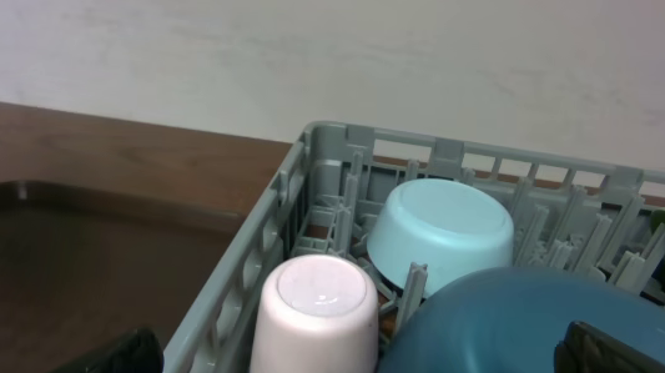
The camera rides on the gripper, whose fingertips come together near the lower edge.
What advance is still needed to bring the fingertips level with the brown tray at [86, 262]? The along-axis distance from the fingertips to the brown tray works out to 8.6 in.
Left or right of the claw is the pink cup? The lateral correction needed for the pink cup is to the left.
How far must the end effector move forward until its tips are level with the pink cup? Projected onto the approach axis, the distance from the fingertips to the pink cup comes to 2.7 in.
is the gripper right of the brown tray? yes
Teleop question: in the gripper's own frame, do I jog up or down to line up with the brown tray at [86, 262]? In the gripper frame, the vertical direction toward the brown tray at [86, 262] is down.
